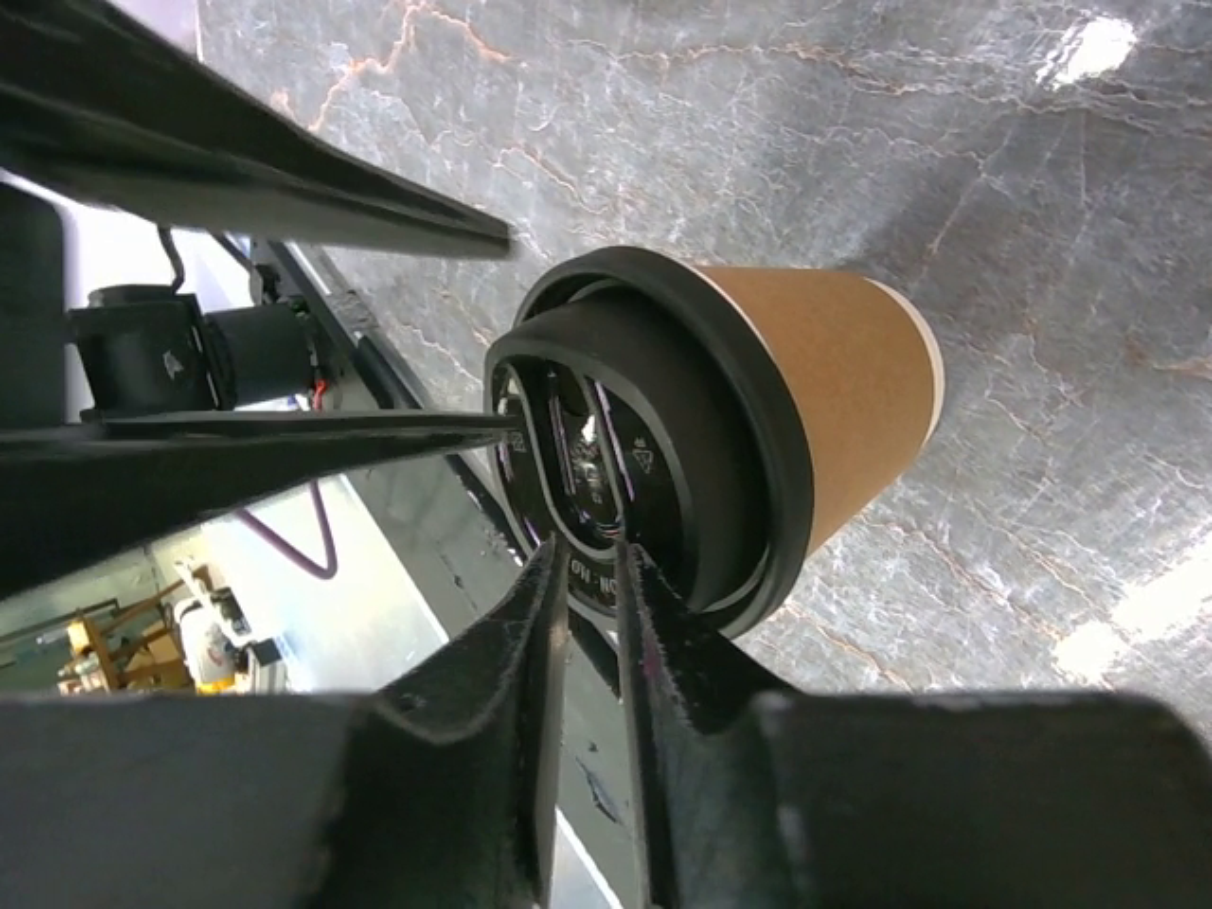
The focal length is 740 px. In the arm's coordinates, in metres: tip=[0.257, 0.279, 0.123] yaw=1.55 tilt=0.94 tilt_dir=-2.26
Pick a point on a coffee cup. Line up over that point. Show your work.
Coffee cup: at (834, 406)
Where the gripper would land: (868, 438)
Offset right in the picture ≈ 0.029 m (measured in the arm's xy plane; from this camera angle, the point appears left of the landing spot)
Offset up in the picture ≈ 0.032 m
Picture right, in the arm's axes = (cos(yaw), sin(yaw)) = (cos(1.55), sin(1.55)) = (0.021, 1.000)
Picture up, in the arm's axes = (-sin(yaw), cos(yaw)) = (-1.000, 0.021)
Move = offset right × picture right + offset up × picture up = 0.029 × (0.021, 1.000) + 0.032 × (-1.000, 0.021) = (-0.031, 0.030) m
Goal = tip + move = (0.257, 0.279) + (-0.031, 0.030) = (0.226, 0.309) m
Length of the move = √((-0.031)² + 0.030²) = 0.043 m
Lined up already (within 0.02 m)? 0.043 ≥ 0.02, so no
